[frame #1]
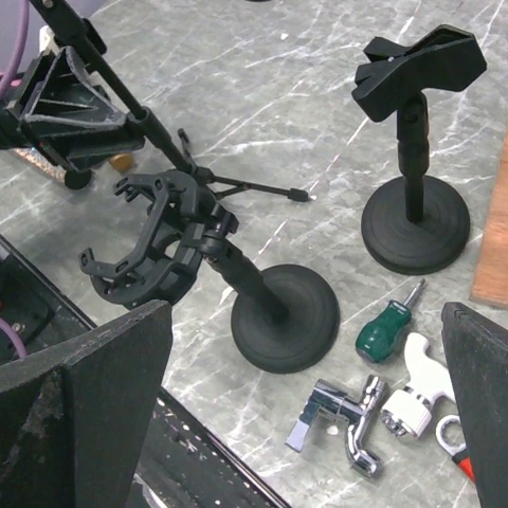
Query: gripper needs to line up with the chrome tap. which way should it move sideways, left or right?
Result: right
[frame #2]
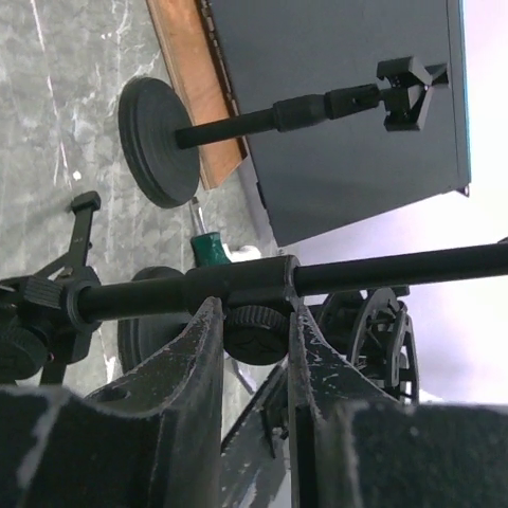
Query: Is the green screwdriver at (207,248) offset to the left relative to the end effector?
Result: yes
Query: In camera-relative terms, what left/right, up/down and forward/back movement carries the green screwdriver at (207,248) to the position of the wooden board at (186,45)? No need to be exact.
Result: left by 25 mm, up by 205 mm, forward by 24 mm
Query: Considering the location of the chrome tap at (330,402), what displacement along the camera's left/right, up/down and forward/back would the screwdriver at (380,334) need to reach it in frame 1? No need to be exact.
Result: left by 45 mm, down by 59 mm, back by 9 mm
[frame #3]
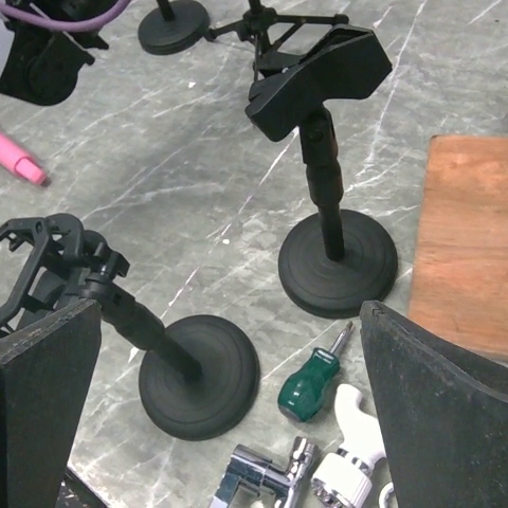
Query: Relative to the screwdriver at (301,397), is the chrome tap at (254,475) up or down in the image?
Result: down
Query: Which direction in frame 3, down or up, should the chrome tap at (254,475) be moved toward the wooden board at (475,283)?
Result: up
